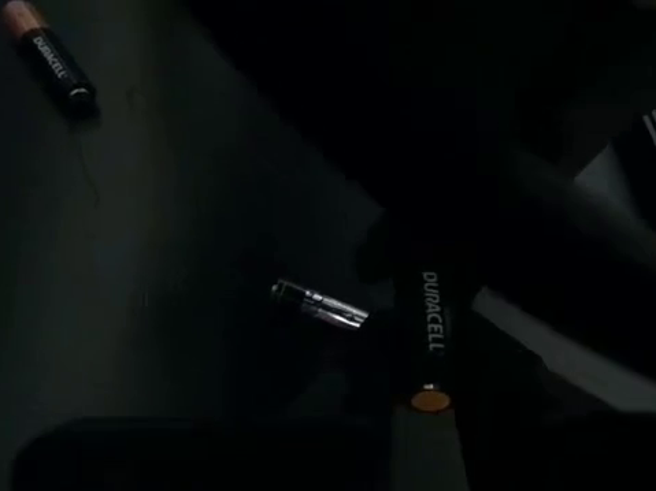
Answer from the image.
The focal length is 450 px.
**Question:** How far is the surface at (186, 404) to the surface at (33, 181)? Use a full sentence.
**Answer:** The surface at (186, 404) and the surface at (33, 181) are 0.10 m apart.

**Question:** How far is the surface at (177, 400) to the surface at (97, 36)? Use a full sentence.
**Answer:** The surface at (177, 400) and the surface at (97, 36) are 0.17 m apart.

**Question:** How far is the surface at (208, 242) to the surface at (225, 70)? Use a full sentence.
**Answer:** The surface at (208, 242) and the surface at (225, 70) are 0.10 m apart.

**Question:** From this vantage point, how far off is the surface at (97, 36)? Use a full sentence.
**Answer:** Seen from the camera, the surface at (97, 36) lies at a depth of 0.22 m.

**Question:** How much distance separates the camera from the surface at (177, 400)? Use a full sentence.
**Answer:** The depth at the surface at (177, 400) is 0.16 m.

**Question:** Report the depth value at the surface at (202, 36). Use a full sentence.
**Answer:** Measured from the camera, the surface at (202, 36) is 0.24 m away.

**Question:** Need depth of the surface at (208, 242) from the camera. Use a full sentence.
**Answer:** The estimated depth of the surface at (208, 242) from the camera is 0.19 m.

